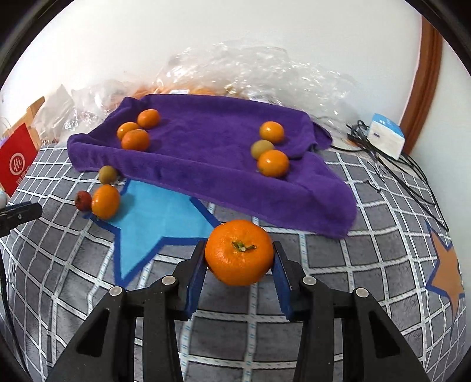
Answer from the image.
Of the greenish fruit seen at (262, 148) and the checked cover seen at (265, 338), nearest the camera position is the checked cover.
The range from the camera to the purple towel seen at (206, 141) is 24 cm.
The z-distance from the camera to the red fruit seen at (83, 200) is 14 cm.
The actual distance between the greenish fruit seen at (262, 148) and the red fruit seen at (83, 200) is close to 21 cm.
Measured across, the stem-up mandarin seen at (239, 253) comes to 4 cm.
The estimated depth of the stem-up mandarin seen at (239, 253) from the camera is 9 cm.
